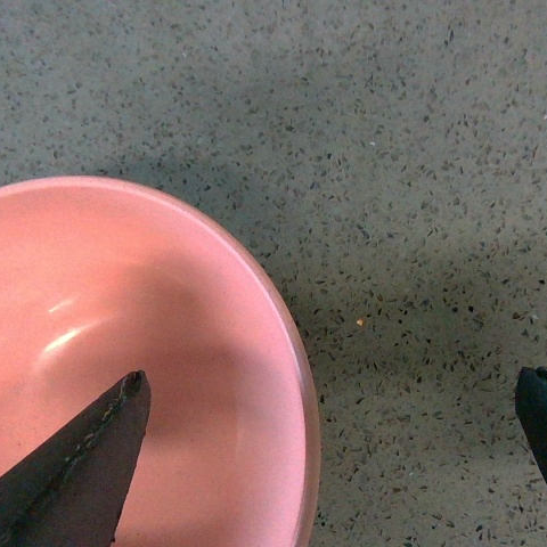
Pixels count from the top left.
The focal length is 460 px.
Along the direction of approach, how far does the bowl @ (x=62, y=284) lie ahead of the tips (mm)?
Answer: Roughly 54 millimetres.
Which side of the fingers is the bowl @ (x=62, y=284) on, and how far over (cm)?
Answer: Left: 8.2 centimetres.
